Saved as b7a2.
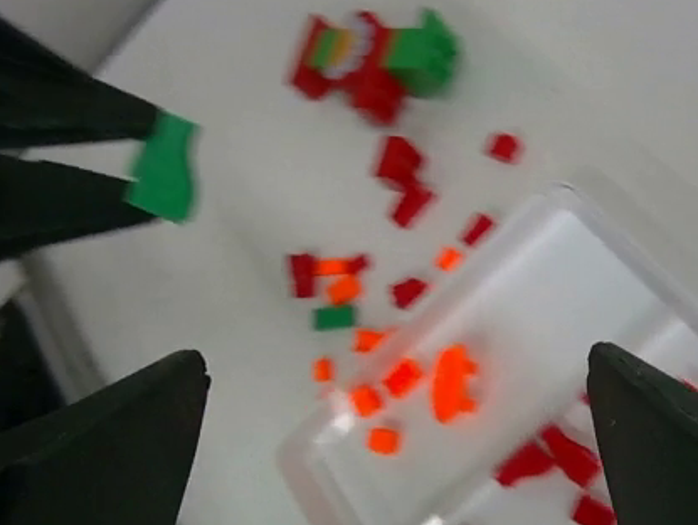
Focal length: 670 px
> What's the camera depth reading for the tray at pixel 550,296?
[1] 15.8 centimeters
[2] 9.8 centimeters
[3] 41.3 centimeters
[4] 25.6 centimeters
3
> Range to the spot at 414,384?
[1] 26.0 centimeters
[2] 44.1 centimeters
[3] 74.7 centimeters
2
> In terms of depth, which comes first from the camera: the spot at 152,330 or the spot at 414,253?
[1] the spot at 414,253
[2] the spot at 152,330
1
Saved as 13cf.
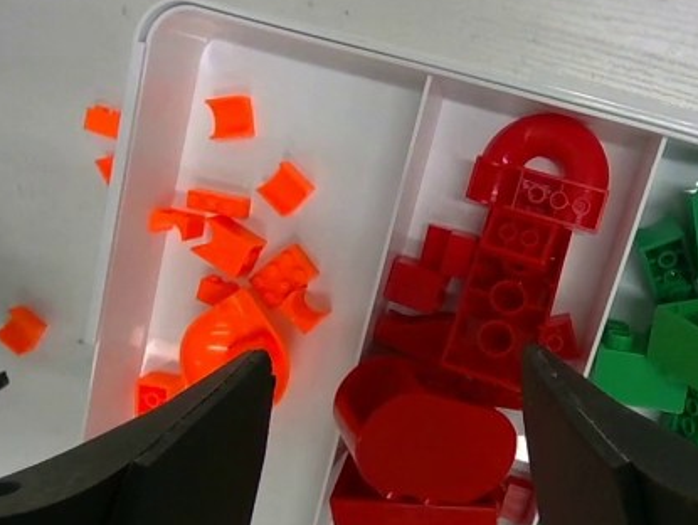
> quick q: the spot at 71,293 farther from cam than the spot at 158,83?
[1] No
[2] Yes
2
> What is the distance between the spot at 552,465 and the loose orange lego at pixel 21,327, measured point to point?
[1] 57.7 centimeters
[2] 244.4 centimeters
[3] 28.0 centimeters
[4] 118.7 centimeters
3
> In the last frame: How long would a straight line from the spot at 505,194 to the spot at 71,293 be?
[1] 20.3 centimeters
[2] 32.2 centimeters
1
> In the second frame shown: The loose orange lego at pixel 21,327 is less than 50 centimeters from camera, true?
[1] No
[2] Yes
2
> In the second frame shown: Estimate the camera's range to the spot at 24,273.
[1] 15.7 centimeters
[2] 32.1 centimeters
2
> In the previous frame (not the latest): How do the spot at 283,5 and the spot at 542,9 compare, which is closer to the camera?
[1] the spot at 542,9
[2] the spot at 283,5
1
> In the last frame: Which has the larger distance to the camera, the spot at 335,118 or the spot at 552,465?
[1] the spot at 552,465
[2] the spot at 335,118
2
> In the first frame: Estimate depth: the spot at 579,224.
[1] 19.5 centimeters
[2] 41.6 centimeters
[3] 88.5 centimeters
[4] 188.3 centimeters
2
